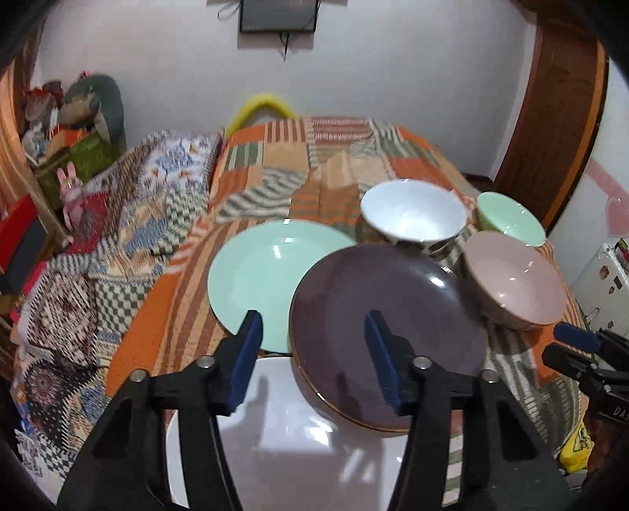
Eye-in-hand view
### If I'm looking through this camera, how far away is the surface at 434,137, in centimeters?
Roughly 153.2 centimeters

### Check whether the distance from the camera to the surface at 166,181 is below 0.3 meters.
No

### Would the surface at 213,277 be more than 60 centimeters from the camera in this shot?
No

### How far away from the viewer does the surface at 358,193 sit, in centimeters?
Roughly 40.0 centimeters

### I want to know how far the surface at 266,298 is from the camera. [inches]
Roughly 9.8 inches

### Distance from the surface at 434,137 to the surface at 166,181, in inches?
Roughly 71.0 inches

